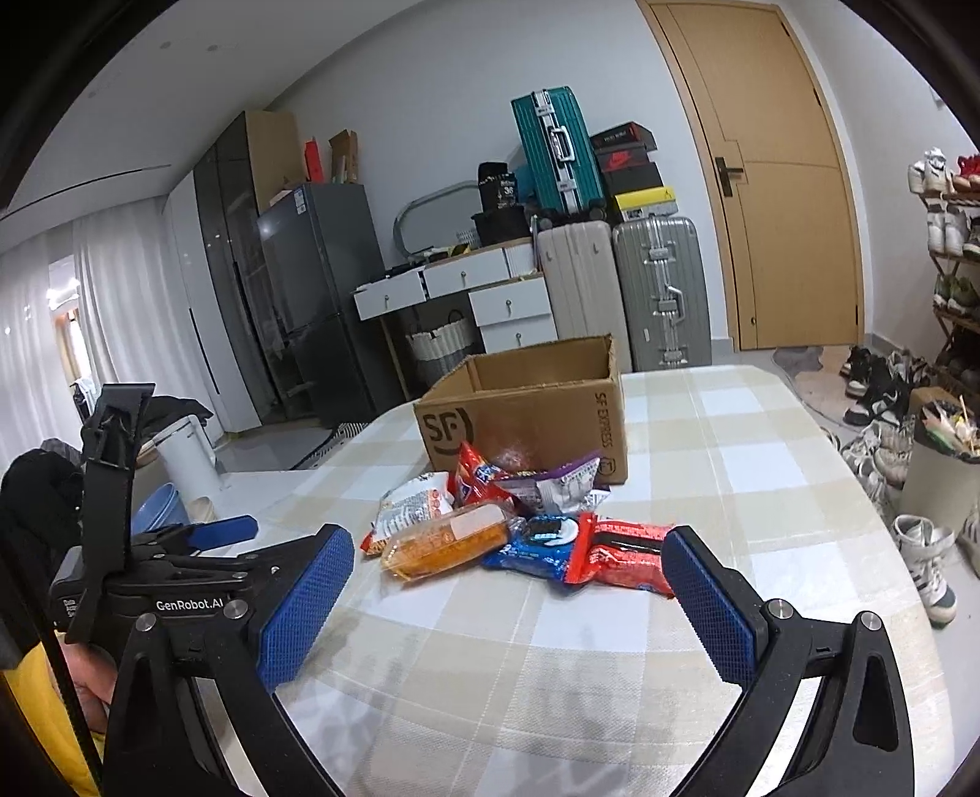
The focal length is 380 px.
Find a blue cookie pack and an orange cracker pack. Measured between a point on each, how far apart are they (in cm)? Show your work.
Blue cookie pack: at (539, 546), depth: about 25.1 cm
Orange cracker pack: at (443, 543), depth: about 26.6 cm
Gap in the image plane: about 7.0 cm
Depth gap = 26.6 - 25.1 = 1.5 cm
Total distance = sqrt(gap in the image plane^2 + depth gap^2) = sqrt(7.0^2 + 1.5^2) = 7.2 cm
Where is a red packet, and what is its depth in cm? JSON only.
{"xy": [625, 555], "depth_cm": 22.1}
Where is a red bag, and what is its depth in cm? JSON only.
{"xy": [474, 476], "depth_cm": 32.0}
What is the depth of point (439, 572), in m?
0.29
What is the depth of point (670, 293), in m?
1.30
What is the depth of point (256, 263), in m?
1.77
